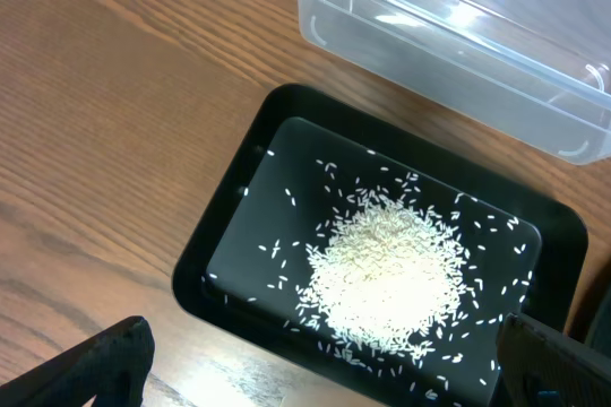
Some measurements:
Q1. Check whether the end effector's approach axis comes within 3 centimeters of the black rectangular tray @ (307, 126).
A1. yes

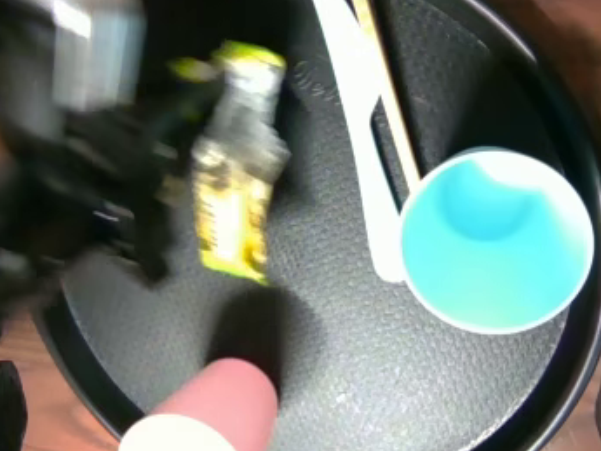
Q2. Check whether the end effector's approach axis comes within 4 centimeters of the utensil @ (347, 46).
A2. yes

